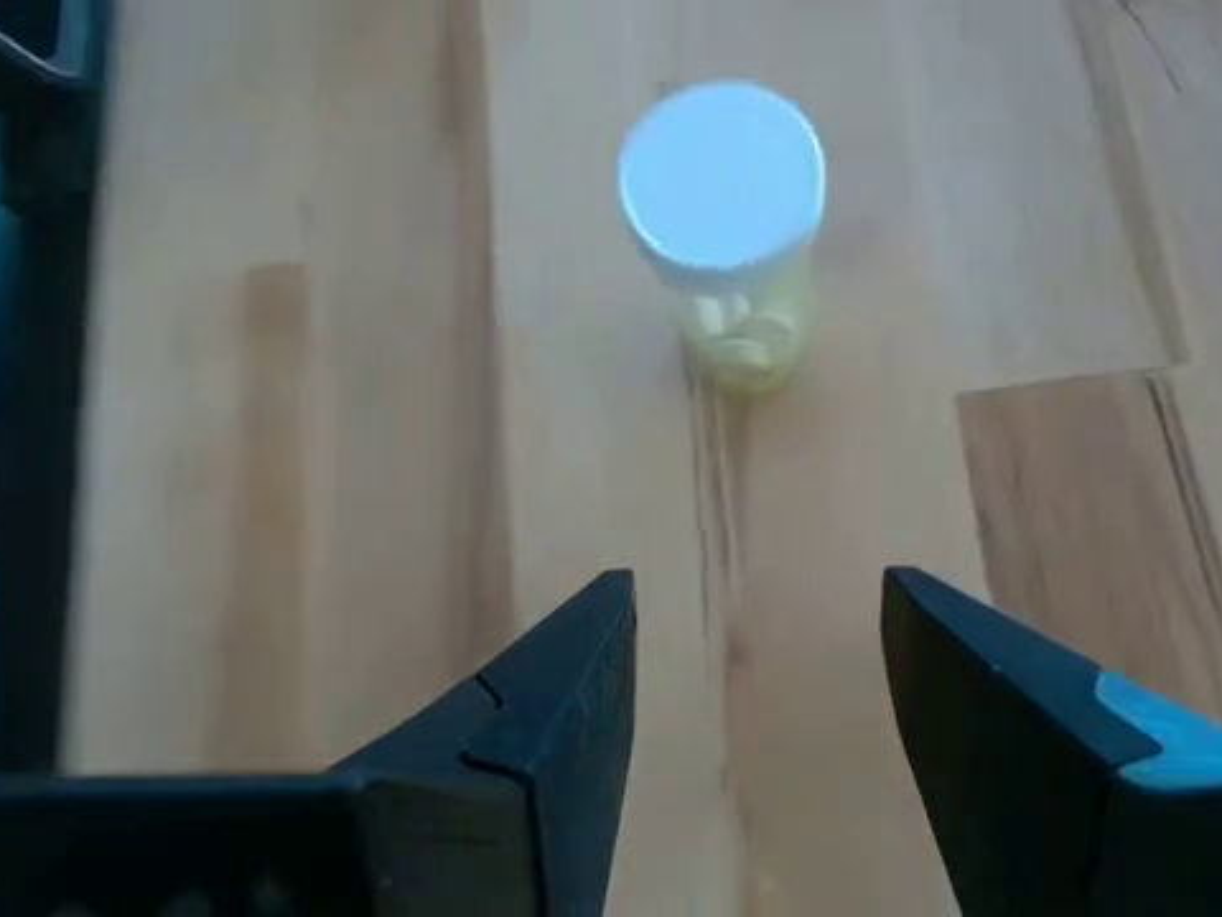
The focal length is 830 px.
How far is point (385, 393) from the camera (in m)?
0.171
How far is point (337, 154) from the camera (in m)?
0.185
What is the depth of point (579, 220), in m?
0.173
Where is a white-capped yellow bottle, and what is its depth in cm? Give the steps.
Position in the image: (719, 154)
Edge pixels: (635, 238), (813, 238)
Span in pixels = 813 - 635 = 178 px
Actual span ≈ 2.2 cm
Depth = focal length × actual span / span in pixels = 830 × 2.2 / 178 = 10.3 cm
